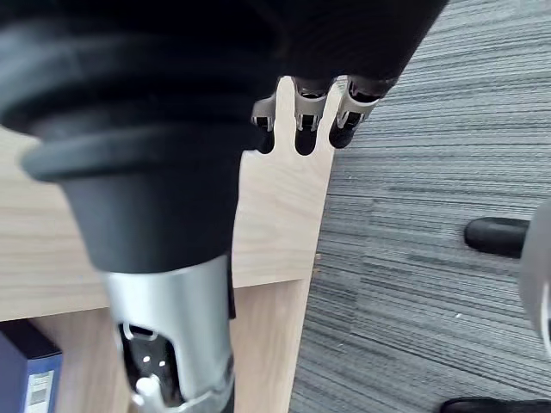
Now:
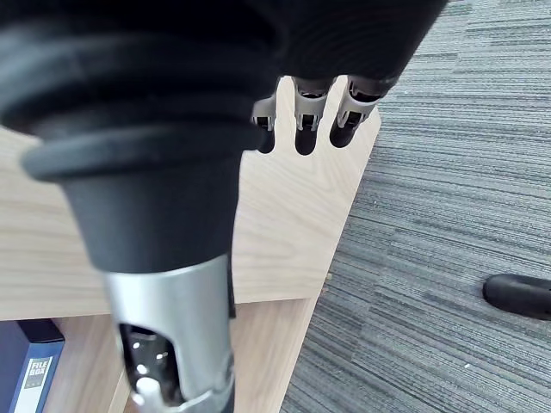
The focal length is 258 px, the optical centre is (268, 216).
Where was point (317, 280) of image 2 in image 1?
[306, 261]
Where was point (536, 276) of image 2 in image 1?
[511, 218]
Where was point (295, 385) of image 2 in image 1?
[302, 366]
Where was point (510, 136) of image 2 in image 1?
[465, 91]
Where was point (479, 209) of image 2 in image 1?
[447, 166]
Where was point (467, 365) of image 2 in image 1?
[458, 315]
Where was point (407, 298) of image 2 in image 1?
[393, 262]
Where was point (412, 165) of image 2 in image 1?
[380, 135]
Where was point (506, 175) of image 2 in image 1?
[468, 129]
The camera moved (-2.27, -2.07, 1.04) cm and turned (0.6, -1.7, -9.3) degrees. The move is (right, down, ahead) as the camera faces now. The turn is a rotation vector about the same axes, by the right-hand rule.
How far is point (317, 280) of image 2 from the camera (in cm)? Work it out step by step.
In image 1: (306, 261)
Lens distortion: small
Without the rotation = (306, 261) rotated by (-0.6, 1.7, 9.3) degrees = (306, 270)
Disparity in x = 306 − 317 = -11 px
Pixels from centre = 306 − 268 = 38 px
Depth = (focal length × move right − pixels from centre × move ahead) / disparity = (258 × (-2.27) − 38 × 1.04) / (-11) = (-585.66 − 39.52) / (-11) = -625.18 / (-11) = 56.8 cm
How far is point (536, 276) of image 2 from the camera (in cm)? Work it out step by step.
In image 1: (511, 218)
Lens distortion: too large to triangulate
Estimated depth ≈ 44.0 cm
